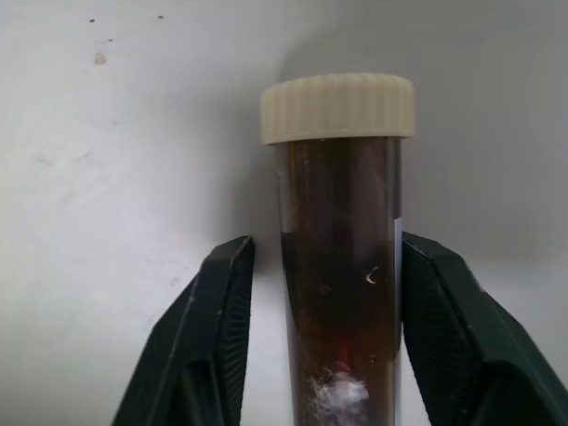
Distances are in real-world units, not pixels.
d(the point at (36,127), the point at (305,80)) = 3.1 in
the point at (334,153) to the point at (214,211) dist = 1.7 in
distance from camera to the point at (244,267) = 3.5 in
the point at (214,211) range from camera = 4.1 in
the point at (299,86) range from camera = 2.9 in
3D dist the point at (244,267) to the point at (299,86) = 1.7 in
the point at (36,127) camera distance = 4.0 in
the point at (334,153) depth estimate = 2.9 in
